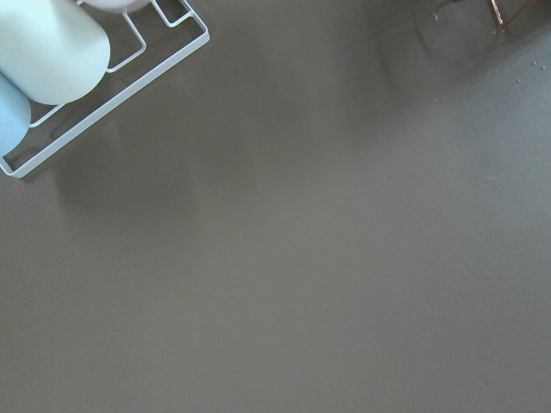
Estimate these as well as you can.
Query: Does the gap between the lens and the spot at (302, 224) exceed 300 mm?
Result: Yes
Query: Depth of the spot at (490, 27) from the viewer? Tell me briefly.
Result: About 402 mm from the camera.
Query: Range to the spot at (455, 93)? Tell me briefly.
Result: Close to 392 mm.
Query: Report the point-to-point distance between the spot at (302, 224) and the spot at (251, 72). Answer in a sentence.
Result: I'd say 156 mm.
Query: What's the distance from my viewpoint to the spot at (214, 159)? Tell me briefly.
Result: 378 mm from the camera.
Query: Say whether the spot at (447, 334) is located less than 300 mm from the camera that shot this.
Result: No
Query: Not the pixel distance, the real one: how far is the spot at (490, 27) from the spot at (447, 334)? Tell me briefly.
Result: Just about 305 mm.
